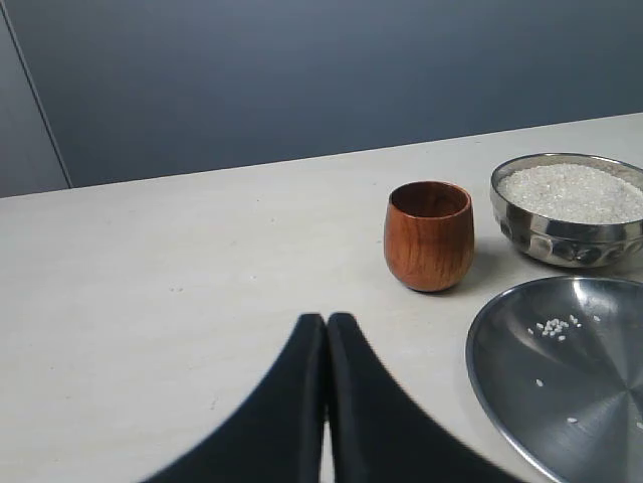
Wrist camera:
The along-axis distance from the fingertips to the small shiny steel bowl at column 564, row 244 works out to 10.1 inches.
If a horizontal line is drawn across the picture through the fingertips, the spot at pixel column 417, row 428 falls below it.
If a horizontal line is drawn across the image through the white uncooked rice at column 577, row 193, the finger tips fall below it.
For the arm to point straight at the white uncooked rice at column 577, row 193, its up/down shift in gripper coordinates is 2.4 inches down.
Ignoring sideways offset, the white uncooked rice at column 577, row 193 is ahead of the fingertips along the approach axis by 12.4 inches.
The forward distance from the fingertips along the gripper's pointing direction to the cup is 9.9 inches.
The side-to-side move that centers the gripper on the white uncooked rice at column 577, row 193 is 8.8 inches to the right.
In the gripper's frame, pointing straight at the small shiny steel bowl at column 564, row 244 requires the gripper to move down.
